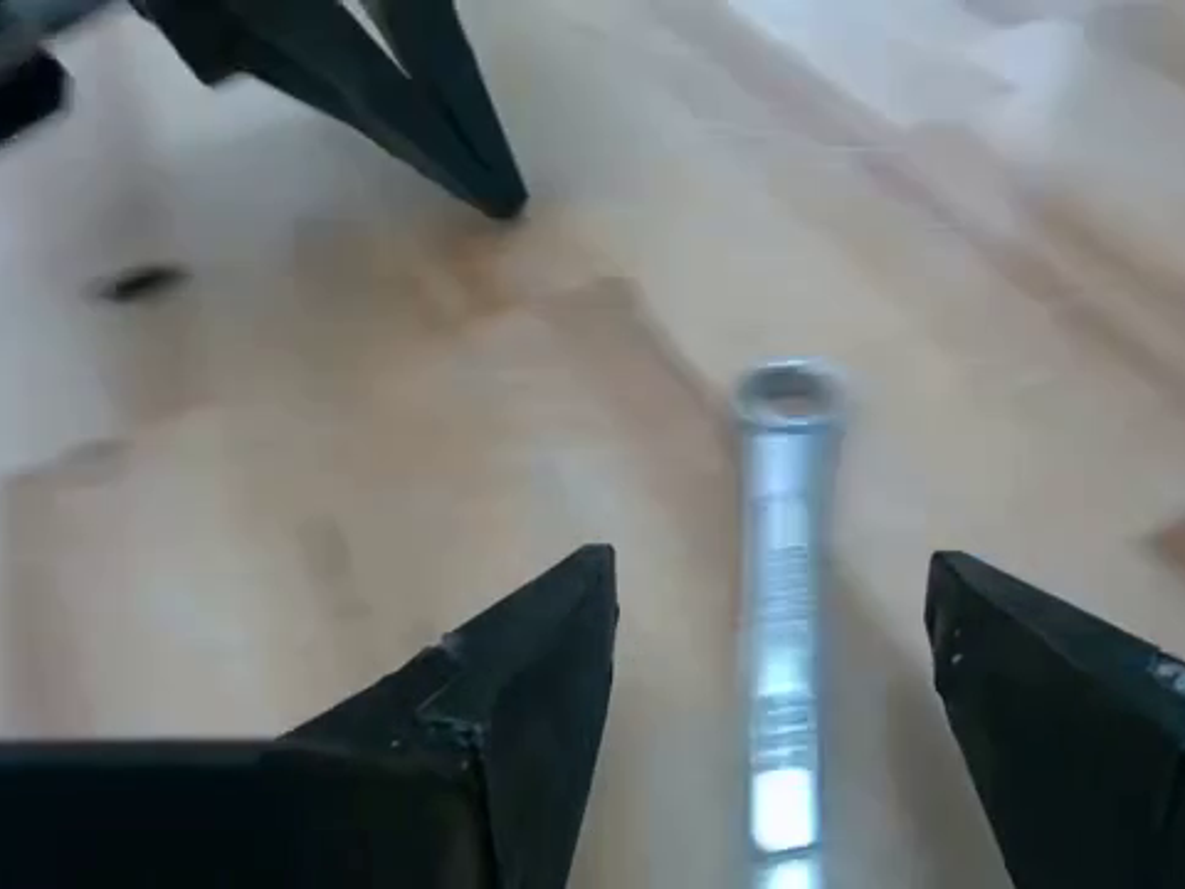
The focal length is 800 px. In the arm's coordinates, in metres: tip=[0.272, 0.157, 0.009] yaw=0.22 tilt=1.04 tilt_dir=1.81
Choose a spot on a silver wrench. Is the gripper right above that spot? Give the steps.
Silver wrench: at (778, 616)
Going straight down, the gripper lands at: (765, 647)
Offset right in the picture ≈ 0.002 m
Offset up in the picture ≈ 0.006 m
Picture right, in the arm's axes = (cos(yaw), sin(yaw)) = (cos(0.22), sin(0.22)) = (0.976, 0.218)
Picture up, in the arm's axes = (-sin(yaw), cos(yaw)) = (-0.218, 0.976)
Move = offset right × picture right + offset up × picture up = 0.002 × (0.976, 0.218) + 0.006 × (-0.218, 0.976) = (0.001, 0.006) m
Goal = tip + move = (0.272, 0.157) + (0.001, 0.006) = (0.273, 0.163) m
Distance to move = √(0.001² + 0.006²) = 0.006 m
Lined up (within 0.02 m)? 0.006 < 0.02, so yes
